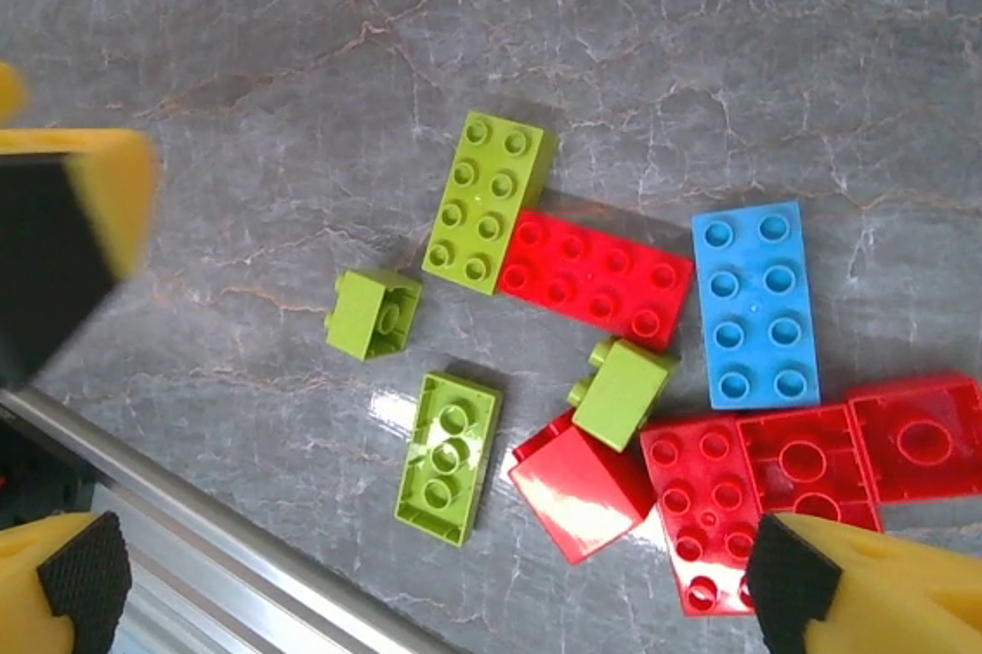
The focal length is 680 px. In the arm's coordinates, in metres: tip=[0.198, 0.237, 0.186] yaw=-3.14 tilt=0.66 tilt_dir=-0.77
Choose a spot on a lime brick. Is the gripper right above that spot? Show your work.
Lime brick: pixel (453, 457)
Spot straight below the gripper: (648, 394)
Gap right in the image ≈ -0.081 m
Gap up in the image ≈ -0.035 m
Image right, in the arm's axes = (cos(yaw), sin(yaw)) = (cos(-3.14), sin(-3.14)) = (-1.000, -0.002)
Image up, in the arm's axes = (-sin(yaw), cos(yaw)) = (0.002, -1.000)
Move = gap right · image right + gap up · image up = -0.081 · (-1.000, -0.002) + (-0.035) · (0.002, -1.000) = (0.081, 0.035) m
Target = tip + move = (0.198, 0.237) + (0.081, 0.035) = (0.279, 0.272) m
Length of the move = √(0.081² + 0.035²) = 0.088 m
Lined up (within 0.02 m)? 0.088 ≥ 0.02, so no
